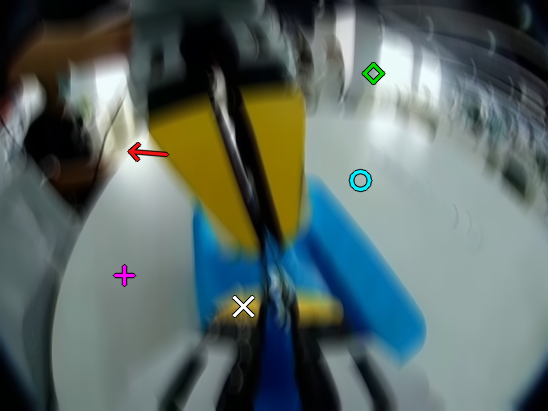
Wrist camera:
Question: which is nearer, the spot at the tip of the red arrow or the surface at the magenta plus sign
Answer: It looks like the surface at the magenta plus sign is nearer.

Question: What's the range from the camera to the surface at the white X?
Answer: Maybe 90 millimeters.

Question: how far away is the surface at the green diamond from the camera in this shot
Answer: 3050 millimeters.

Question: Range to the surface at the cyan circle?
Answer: Its depth is about 301 millimeters.

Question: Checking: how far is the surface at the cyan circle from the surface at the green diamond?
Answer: Approximately 4267 millimeters.

